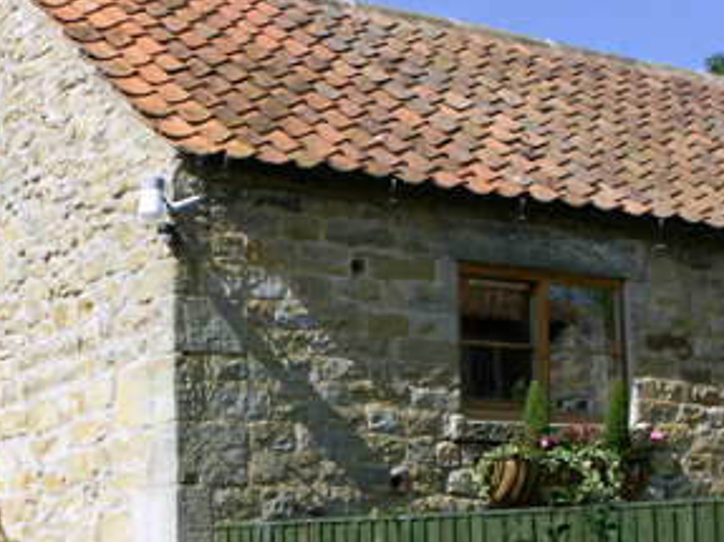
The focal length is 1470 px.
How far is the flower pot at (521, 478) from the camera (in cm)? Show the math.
Endpoints: (486, 482), (549, 482)
True size ≈ 34.9 cm
Size in pixels = 549 − 486 = 63 px
Depth = focal length × true size / size in pixels = 1470 × 34.9 / 63 = 814.3 cm
